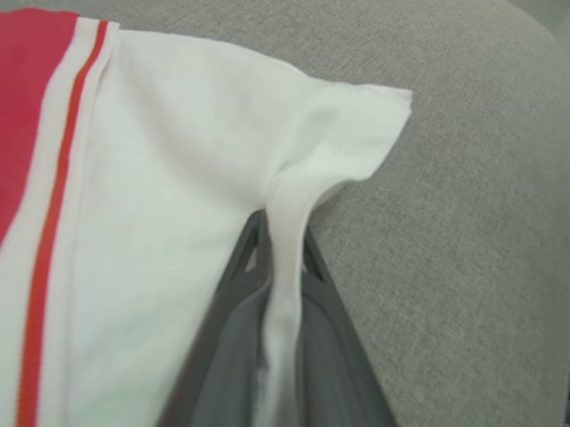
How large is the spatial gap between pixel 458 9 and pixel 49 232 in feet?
1.079

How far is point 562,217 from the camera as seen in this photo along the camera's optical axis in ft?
0.692

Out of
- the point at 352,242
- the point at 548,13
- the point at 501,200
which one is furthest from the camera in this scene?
the point at 548,13

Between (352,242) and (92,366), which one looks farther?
(352,242)

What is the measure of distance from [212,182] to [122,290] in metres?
0.041

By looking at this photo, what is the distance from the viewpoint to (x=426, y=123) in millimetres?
202

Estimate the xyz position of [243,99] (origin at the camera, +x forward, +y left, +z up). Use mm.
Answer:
(131, 14, 39)

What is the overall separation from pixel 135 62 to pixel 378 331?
12.9cm

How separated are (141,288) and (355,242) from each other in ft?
0.256

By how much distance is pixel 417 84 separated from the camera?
0.219 metres

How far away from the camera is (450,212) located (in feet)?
0.574

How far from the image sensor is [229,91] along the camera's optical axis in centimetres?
13.3

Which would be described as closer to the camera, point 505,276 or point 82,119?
point 82,119

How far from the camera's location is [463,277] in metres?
0.158

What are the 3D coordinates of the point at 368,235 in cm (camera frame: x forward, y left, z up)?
(15.1, -3.2, -0.8)

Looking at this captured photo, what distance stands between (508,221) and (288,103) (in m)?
0.127

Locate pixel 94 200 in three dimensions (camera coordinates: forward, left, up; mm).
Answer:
(114, 57, 4)

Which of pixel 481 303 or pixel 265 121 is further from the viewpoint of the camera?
pixel 481 303

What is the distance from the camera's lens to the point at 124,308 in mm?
102

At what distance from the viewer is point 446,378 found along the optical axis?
5.22 inches

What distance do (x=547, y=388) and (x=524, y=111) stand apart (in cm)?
17.4

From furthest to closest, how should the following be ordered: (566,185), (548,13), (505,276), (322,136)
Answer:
(548,13), (566,185), (505,276), (322,136)

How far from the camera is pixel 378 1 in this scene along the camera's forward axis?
0.264m
